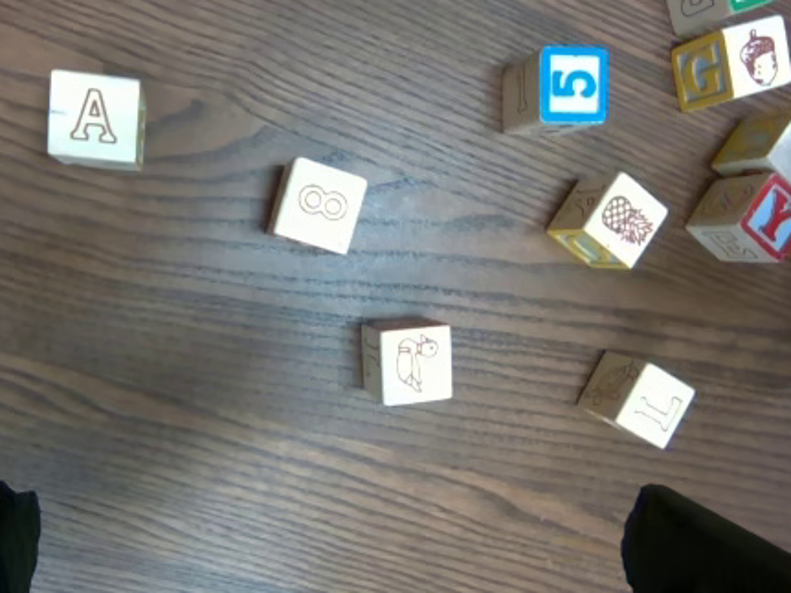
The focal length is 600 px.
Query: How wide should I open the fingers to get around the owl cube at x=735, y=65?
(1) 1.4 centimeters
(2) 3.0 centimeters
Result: (2) 3.0 centimeters
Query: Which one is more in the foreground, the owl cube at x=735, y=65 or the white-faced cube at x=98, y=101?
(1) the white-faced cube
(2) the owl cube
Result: (1) the white-faced cube
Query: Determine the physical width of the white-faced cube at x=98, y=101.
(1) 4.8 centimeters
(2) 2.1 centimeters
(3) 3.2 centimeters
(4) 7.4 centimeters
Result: (3) 3.2 centimeters
